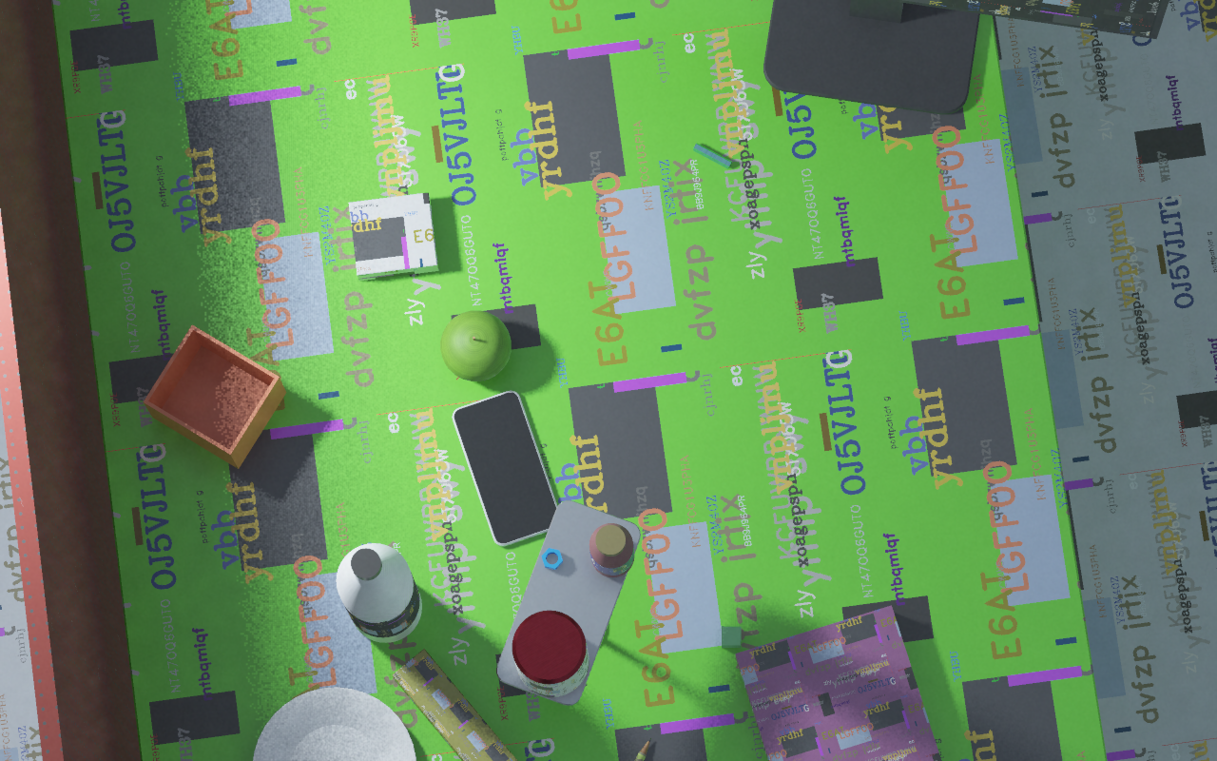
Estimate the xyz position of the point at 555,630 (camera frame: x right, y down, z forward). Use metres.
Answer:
(-0.052, 0.248, 5.028)

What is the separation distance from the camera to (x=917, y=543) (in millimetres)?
5299

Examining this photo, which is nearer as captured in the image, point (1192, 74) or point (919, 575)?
point (919, 575)

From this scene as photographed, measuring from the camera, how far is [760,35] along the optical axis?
5.406 metres

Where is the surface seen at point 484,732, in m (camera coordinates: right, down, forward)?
(-0.128, 0.364, 5.233)

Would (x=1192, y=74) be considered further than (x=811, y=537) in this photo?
Yes

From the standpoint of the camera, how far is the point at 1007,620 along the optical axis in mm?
5282

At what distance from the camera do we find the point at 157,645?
529.7 centimetres

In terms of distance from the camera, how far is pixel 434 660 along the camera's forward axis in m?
5.249

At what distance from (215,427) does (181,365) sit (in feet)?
0.253

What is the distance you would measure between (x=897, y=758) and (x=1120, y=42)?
1.429 metres

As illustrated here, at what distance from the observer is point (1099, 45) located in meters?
6.355

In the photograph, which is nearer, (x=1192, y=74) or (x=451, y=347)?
(x=451, y=347)

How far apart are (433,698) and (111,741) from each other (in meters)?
0.345

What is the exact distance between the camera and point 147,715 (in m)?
5.284

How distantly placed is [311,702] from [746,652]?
1.495 feet

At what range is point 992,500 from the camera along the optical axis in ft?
17.408
